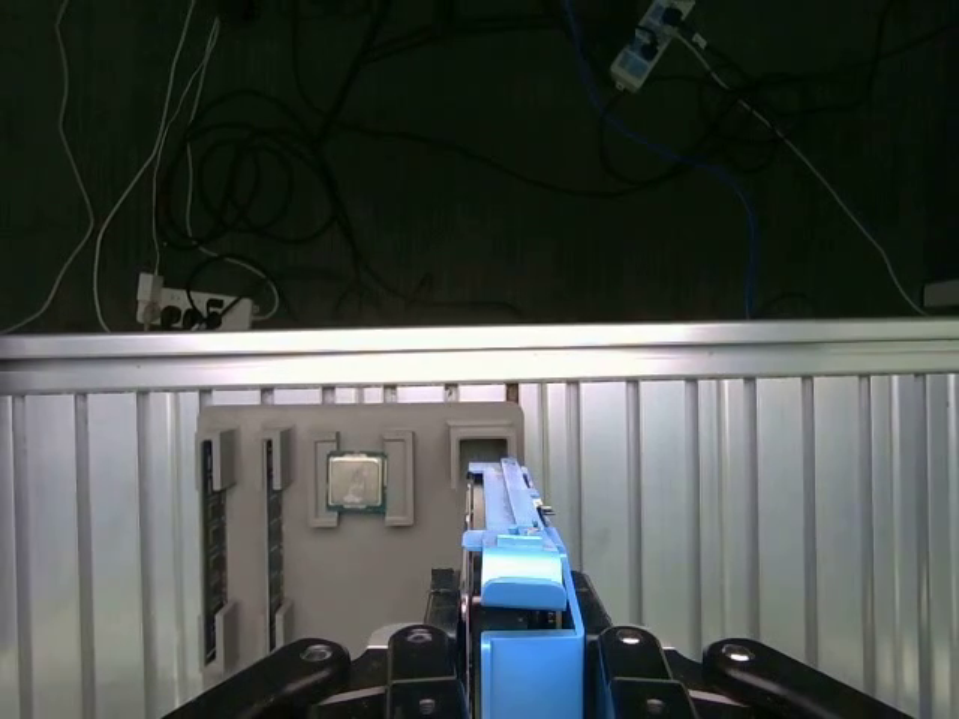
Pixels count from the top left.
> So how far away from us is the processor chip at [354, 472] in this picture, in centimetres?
36.6
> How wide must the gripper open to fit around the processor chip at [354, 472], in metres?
0.034
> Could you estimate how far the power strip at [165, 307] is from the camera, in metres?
1.191
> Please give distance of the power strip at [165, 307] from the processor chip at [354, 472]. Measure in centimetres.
101.4
